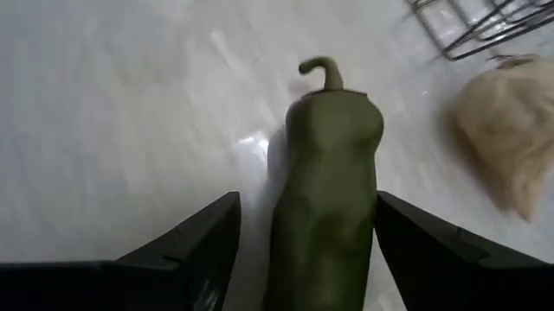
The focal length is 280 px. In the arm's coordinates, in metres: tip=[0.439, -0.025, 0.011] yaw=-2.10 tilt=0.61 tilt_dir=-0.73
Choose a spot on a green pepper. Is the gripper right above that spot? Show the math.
Green pepper: at (327, 181)
Going straight down, the gripper lands at: (305, 204)
Offset right in the image ≈ 0.003 m
Offset up in the image ≈ 0.005 m
Image right, in the arm's axes = (cos(yaw), sin(yaw)) = (cos(-2.10), sin(-2.10)) = (-0.505, -0.863)
Image up, in the arm's axes = (-sin(yaw), cos(yaw)) = (0.863, -0.505)
Move = offset right × image right + offset up × image up = 0.003 × (-0.505, -0.863) + 0.005 × (0.863, -0.505) = (0.003, -0.005) m
New position = tip + move = (0.439, -0.025) + (0.003, -0.005) = (0.442, -0.030) m
Distance to move = √(0.003² + (-0.005)²) = 0.006 m
Lined up (within 0.02 m)? 0.006 < 0.02, so yes
